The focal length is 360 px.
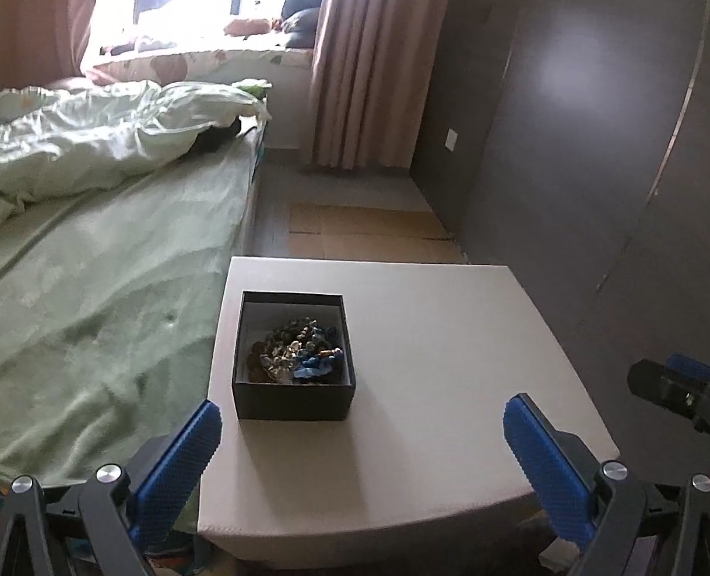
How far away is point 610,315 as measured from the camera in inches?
27.01

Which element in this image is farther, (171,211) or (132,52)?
(132,52)

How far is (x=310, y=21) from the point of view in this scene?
4.745 ft

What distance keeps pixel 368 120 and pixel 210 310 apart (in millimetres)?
1543

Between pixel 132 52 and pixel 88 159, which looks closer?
pixel 88 159

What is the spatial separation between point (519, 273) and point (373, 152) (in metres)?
1.127

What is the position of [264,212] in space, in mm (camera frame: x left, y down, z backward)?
(383, -323, -1473)

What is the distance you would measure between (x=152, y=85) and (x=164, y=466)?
1.422 metres

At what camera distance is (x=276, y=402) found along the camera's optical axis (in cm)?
29.2

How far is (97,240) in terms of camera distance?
47.4cm

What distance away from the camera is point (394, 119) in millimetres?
1704

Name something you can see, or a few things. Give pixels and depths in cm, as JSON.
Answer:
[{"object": "black open box", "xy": [295, 403], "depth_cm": 29.7}, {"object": "white table", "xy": [451, 380], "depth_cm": 38.0}, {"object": "green sheet", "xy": [72, 316], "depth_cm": 34.8}, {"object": "dark wardrobe wall", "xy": [626, 130], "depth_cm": 59.3}]

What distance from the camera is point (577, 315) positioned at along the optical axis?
796 mm

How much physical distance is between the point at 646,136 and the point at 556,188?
0.341 meters

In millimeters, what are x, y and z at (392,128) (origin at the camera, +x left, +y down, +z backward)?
(-192, -833, -1736)

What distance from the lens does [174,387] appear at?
31.7cm

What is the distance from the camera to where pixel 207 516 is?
0.228 metres

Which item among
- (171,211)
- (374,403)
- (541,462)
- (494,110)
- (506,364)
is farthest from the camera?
(494,110)
